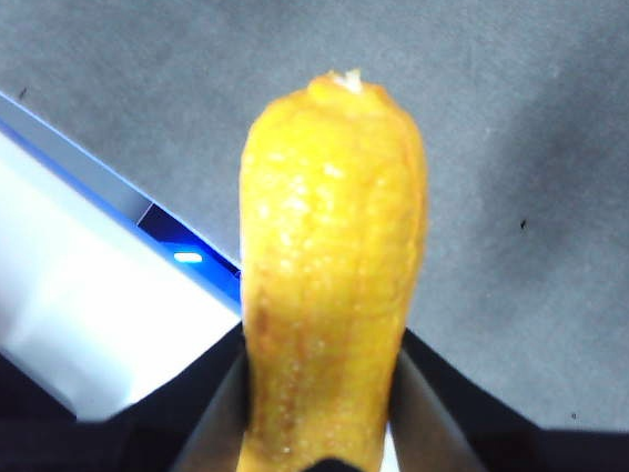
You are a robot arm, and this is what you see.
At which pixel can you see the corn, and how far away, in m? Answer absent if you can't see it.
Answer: (332, 281), 0.09 m
